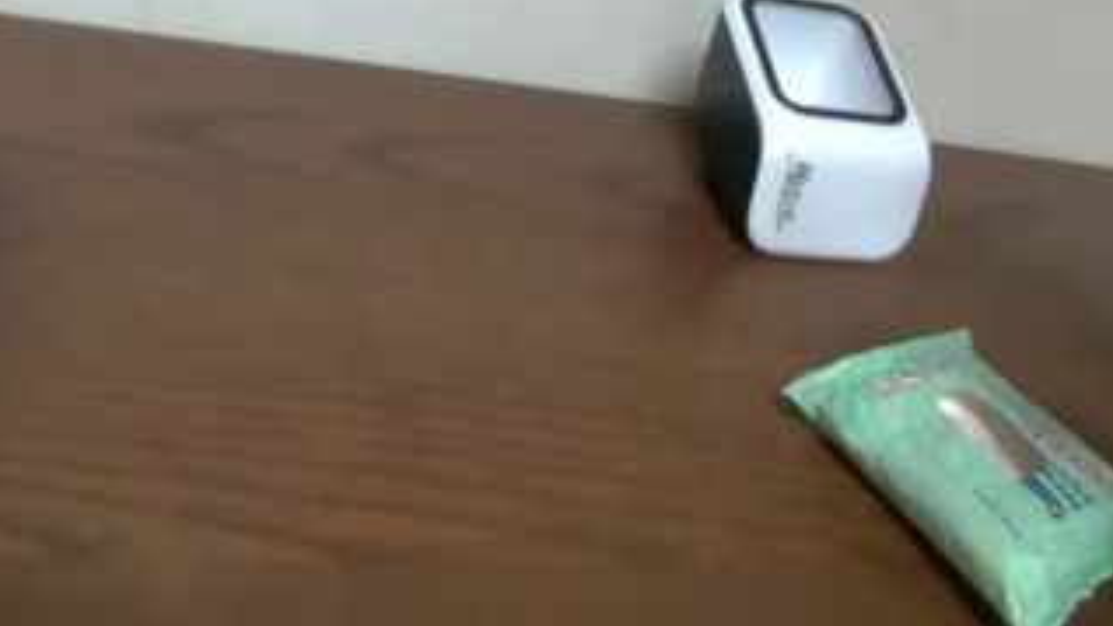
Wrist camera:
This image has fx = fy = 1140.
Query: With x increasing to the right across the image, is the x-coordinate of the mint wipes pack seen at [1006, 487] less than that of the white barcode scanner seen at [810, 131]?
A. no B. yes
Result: A
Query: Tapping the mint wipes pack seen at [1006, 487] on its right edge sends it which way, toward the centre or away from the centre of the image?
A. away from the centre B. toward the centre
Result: B
